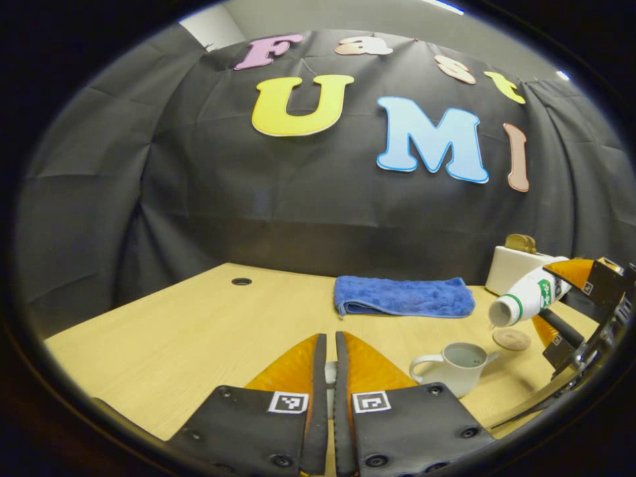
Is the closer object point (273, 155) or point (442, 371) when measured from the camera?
point (442, 371)

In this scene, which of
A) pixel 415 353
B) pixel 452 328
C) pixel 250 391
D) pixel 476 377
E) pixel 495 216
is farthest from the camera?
pixel 495 216

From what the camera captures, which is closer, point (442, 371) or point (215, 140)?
point (442, 371)

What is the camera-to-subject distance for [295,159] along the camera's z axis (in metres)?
0.64

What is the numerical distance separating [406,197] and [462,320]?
441 millimetres

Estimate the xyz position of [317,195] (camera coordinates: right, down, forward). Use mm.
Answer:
(-4, -151, 655)

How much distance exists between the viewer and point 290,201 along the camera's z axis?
666 millimetres

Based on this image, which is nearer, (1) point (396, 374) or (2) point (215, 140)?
(1) point (396, 374)

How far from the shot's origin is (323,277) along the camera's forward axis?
711 mm

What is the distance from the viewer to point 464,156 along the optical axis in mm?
551

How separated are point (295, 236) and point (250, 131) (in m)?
0.44

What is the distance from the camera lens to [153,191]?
626 millimetres

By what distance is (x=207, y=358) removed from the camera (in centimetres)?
23.4

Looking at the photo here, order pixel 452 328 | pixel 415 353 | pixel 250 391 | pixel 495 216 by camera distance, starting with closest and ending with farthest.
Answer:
pixel 250 391 < pixel 415 353 < pixel 452 328 < pixel 495 216

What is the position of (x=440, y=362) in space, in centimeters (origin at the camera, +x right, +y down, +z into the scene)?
(13.9, 16.2, 17.5)

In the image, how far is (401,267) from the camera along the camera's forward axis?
2.171 feet

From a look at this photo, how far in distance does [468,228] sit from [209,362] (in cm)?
80.1

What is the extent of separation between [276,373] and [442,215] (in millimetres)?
691

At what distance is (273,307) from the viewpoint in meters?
0.46

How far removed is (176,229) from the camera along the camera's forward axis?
2.286ft

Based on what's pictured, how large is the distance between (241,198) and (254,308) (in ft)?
1.37

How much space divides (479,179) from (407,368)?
693 mm

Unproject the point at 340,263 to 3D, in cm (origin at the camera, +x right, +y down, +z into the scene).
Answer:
(7.4, 9.2, 69.4)
